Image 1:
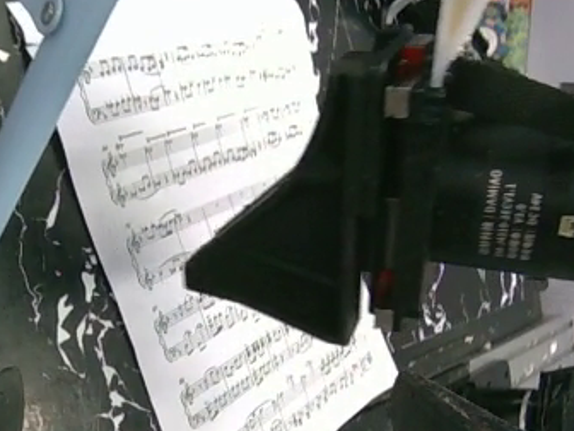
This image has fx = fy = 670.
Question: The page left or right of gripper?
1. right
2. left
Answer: 2. left

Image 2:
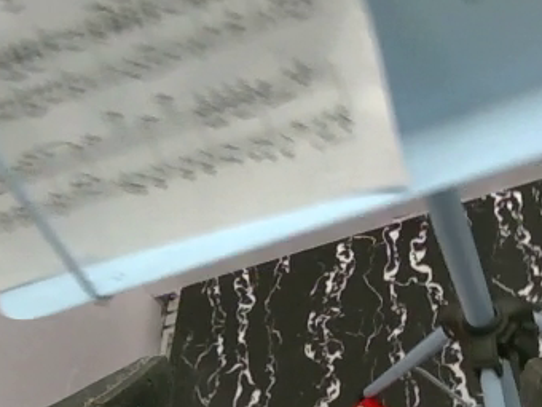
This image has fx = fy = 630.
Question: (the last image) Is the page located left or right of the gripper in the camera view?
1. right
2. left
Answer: 2. left

